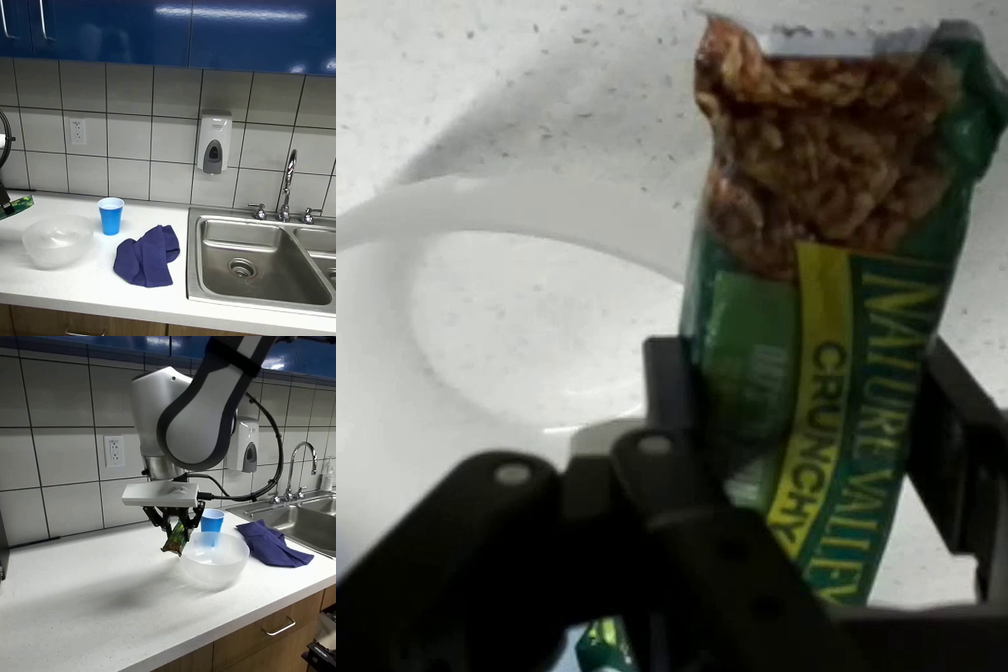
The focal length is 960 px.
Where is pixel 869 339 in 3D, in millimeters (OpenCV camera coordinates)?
(30, 0, 148)

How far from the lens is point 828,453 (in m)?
0.154

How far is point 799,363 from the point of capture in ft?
0.492

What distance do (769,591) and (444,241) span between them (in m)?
0.261

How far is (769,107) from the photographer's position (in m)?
0.140

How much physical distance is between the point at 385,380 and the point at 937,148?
0.862ft

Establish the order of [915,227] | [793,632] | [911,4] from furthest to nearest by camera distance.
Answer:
[911,4] > [915,227] > [793,632]

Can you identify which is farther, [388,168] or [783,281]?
[388,168]

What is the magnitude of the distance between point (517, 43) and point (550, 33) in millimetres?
11

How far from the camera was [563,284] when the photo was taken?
0.344 meters

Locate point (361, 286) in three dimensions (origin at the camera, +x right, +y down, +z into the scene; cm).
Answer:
(-10.8, -1.7, 33.0)

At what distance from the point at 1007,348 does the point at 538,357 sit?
7.04 inches

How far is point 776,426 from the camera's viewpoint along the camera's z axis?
0.153m

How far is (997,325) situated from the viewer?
1.216 feet

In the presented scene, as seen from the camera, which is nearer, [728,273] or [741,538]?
[741,538]

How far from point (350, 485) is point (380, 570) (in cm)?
27.4

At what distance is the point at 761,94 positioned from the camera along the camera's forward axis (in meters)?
0.139

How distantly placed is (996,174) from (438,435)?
0.224m

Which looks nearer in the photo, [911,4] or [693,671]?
[693,671]

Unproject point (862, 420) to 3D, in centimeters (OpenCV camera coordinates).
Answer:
(2.9, 1.3, 15.2)

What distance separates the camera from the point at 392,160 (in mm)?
333

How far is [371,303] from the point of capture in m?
0.336

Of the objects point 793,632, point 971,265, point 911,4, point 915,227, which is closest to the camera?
point 793,632
